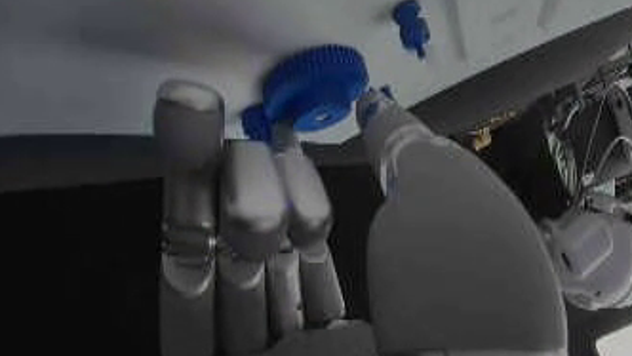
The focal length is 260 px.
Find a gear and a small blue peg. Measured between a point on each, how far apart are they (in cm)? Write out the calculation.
Gear: at (313, 88), depth: about 12.5 cm
Small blue peg: at (408, 18), depth: about 10.2 cm
Offset in the image plane: about 4.8 cm
Depth offset = 12.5 - 10.2 = 2.3 cm
Straight-line distance = sqrt(offset in the image plane^2 + depth offset^2) = sqrt(4.8^2 + 2.3^2) = 5.3 cm
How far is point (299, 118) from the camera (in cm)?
13.2
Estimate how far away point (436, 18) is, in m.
0.121
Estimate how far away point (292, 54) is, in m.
0.114
